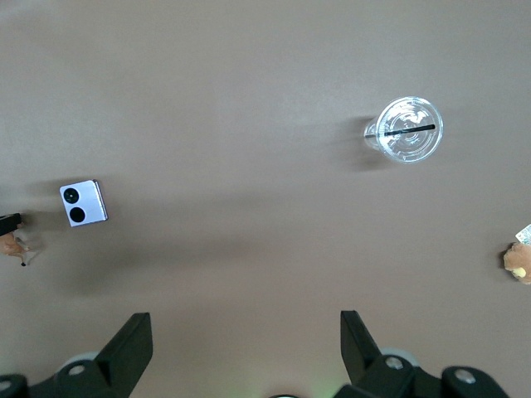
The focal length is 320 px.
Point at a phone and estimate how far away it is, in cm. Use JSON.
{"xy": [83, 202], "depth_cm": 64.2}
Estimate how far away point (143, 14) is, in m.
0.593
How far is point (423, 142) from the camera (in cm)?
46.9
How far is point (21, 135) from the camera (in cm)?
64.1
